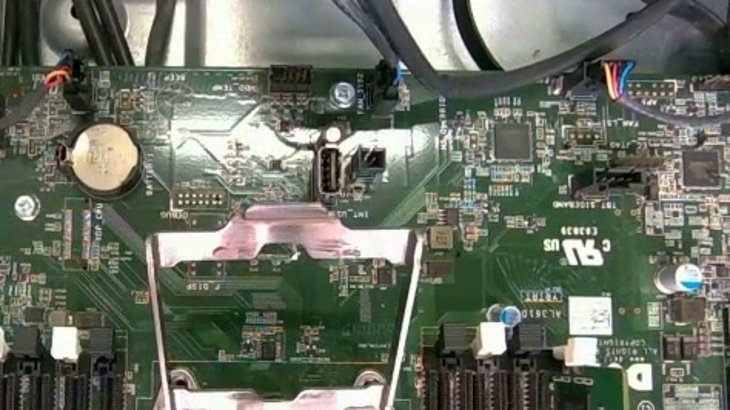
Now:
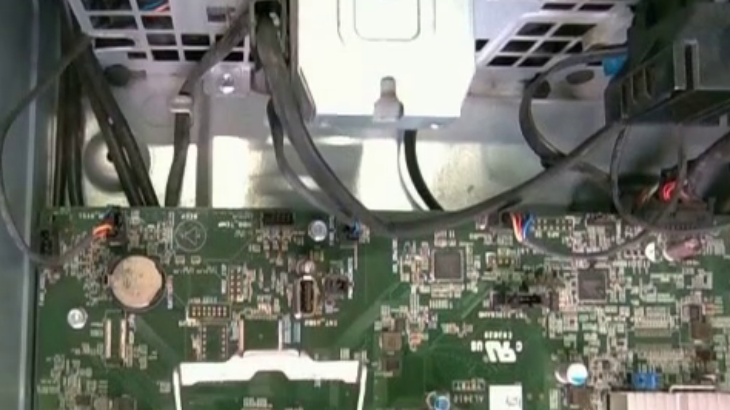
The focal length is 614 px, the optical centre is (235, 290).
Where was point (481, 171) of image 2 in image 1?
[549, 32]
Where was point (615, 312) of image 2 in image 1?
[729, 202]
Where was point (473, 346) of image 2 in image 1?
[547, 244]
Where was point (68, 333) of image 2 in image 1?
[15, 228]
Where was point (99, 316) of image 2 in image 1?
[56, 206]
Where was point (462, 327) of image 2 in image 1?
[532, 221]
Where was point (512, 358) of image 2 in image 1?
[597, 261]
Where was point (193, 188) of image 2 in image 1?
[181, 52]
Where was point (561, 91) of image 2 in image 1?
out of view
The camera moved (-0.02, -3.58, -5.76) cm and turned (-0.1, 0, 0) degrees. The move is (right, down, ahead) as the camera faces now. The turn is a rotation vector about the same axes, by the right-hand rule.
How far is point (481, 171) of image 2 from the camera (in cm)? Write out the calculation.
Match in image 1: (549, 32)
Lens distortion: small
With the camera's turn undone = (549, 32) rotated by (0.1, 0, 0) degrees = (549, 31)
Shift in y = 31 - 171 = -140 px
Pixels from centre = 31 - 290 = -259 px
Depth = (focal length * move down - pixels from centre * move ahead) / shift = (614 * (-3.58) - (-259) * (-5.76)) / (-140) = (-2198.12 - 1491.84) / (-140) = -3689.96 / (-140) = 26.4 cm
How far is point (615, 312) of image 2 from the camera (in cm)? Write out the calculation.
Match in image 1: (729, 202)
Lens distortion: too large to triangulate
Depth ~ 24.1 cm
